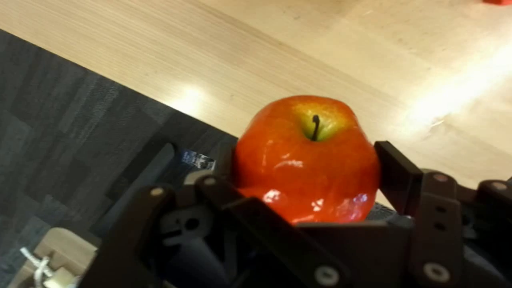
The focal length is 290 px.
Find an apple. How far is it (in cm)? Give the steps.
Pixel: (306, 166)
Edges: (233, 160), (377, 158)
Size in pixels = √((377 - 233)² + (160 - 158)²) = 144 px
True size ≈ 7.0 cm
Depth = focal length · true size / size in pixels = 290 · 7.0 / 144 = 14.1 cm
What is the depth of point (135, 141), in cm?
143.9
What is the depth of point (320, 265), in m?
0.068
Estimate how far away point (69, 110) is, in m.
1.416
